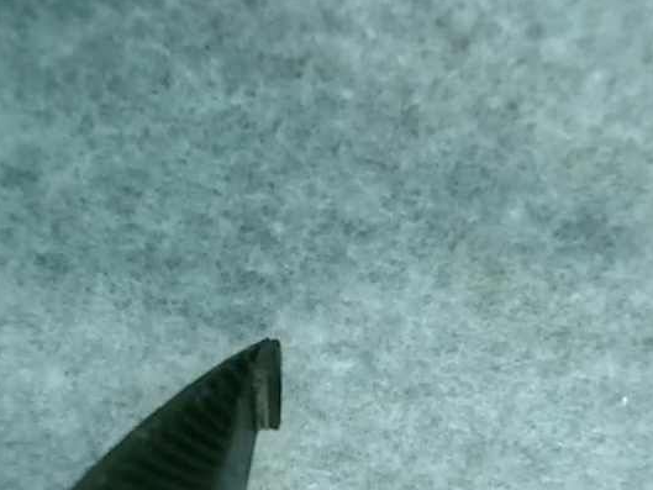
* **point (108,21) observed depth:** 0.110m
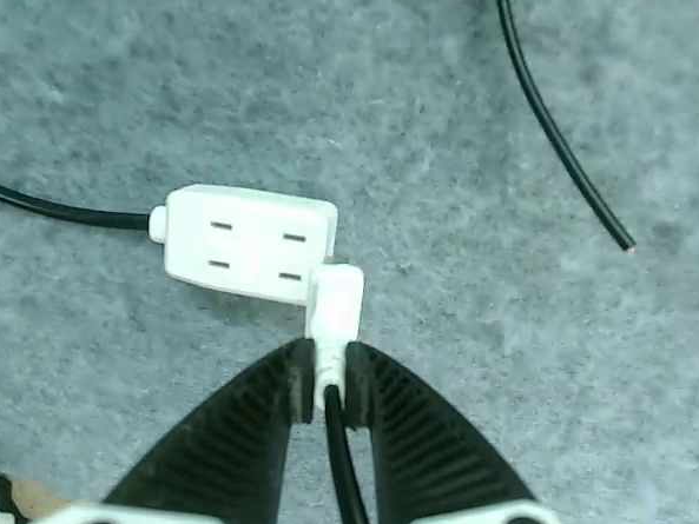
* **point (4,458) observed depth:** 0.217m
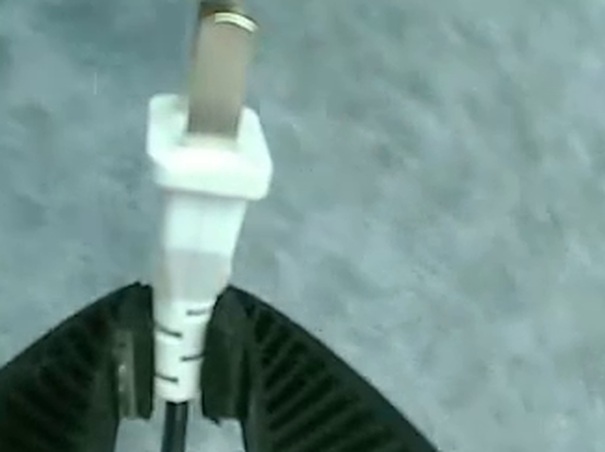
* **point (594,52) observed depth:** 0.165m
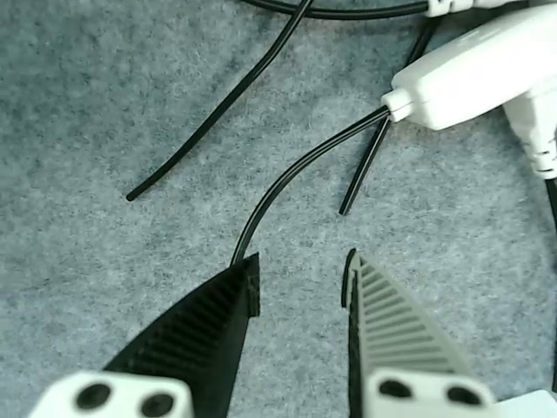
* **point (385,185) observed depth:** 0.165m
